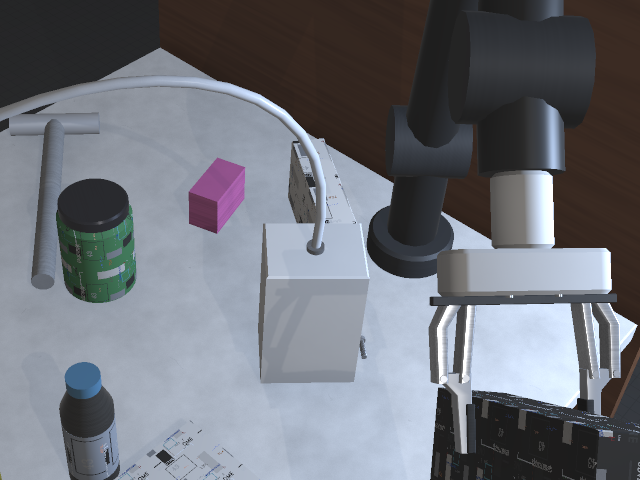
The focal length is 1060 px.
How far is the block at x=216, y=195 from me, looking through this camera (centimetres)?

121.5

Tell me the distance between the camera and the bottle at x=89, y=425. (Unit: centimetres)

91.4

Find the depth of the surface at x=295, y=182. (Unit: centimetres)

124.4

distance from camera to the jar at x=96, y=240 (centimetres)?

107.8

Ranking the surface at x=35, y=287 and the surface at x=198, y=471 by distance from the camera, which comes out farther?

surface at x=35, y=287

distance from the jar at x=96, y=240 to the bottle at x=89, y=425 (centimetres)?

23.1

